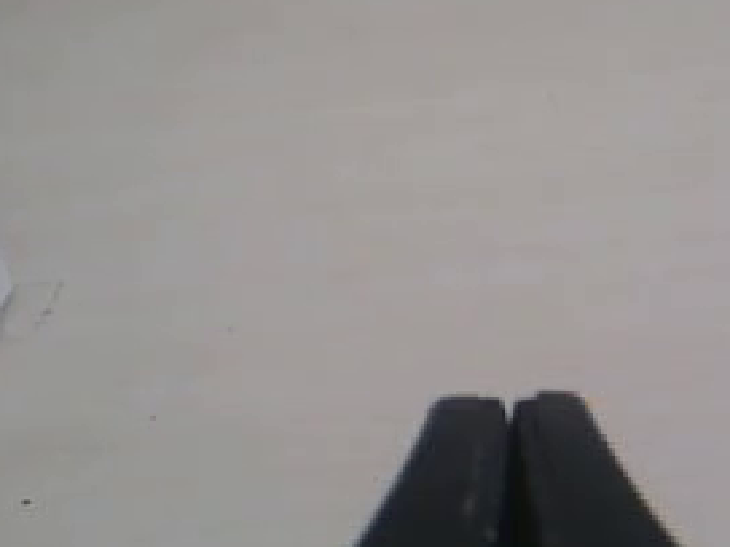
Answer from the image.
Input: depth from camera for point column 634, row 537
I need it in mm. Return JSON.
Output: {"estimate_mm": 92}
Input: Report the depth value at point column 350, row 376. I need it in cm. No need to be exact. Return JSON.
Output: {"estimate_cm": 41}
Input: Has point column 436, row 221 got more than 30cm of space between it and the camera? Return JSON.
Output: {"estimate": true}
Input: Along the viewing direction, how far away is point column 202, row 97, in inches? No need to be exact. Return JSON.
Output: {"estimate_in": 22}
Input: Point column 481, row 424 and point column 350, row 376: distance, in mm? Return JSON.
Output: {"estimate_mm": 300}
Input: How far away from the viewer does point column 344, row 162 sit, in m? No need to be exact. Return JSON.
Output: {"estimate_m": 0.51}
